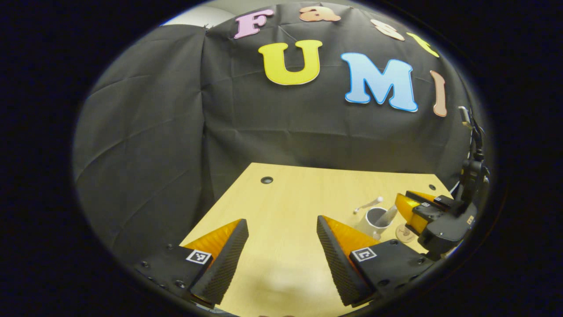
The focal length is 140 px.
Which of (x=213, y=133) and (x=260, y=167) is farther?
(x=213, y=133)

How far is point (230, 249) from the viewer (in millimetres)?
81

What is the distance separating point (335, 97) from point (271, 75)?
37.3 centimetres

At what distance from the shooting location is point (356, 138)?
64.3 cm

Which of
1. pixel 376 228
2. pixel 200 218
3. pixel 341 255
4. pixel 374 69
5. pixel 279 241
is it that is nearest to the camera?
pixel 341 255

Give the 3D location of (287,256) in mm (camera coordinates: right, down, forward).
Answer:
(16, 286, 281)

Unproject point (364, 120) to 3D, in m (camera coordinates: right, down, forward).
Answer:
(0.416, -0.222, 0.585)

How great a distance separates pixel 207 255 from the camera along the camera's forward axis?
6.3cm

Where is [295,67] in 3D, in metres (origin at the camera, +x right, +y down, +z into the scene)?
(0.072, -0.553, 0.579)

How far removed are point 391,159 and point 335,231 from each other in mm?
761

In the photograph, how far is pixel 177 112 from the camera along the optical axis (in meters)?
0.617

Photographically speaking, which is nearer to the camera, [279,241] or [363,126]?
[279,241]

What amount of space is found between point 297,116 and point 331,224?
0.670 meters

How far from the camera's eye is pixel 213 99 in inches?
30.55

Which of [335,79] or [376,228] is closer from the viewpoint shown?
[376,228]

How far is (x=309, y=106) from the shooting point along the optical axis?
654 millimetres

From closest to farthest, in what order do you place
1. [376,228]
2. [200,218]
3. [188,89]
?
[376,228], [188,89], [200,218]

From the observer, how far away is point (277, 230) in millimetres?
372

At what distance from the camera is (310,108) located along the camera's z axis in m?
0.657

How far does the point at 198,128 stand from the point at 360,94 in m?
0.991

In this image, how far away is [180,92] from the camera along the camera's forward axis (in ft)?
1.937

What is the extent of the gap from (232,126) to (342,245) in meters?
0.884

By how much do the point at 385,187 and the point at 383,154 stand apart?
21.9 cm
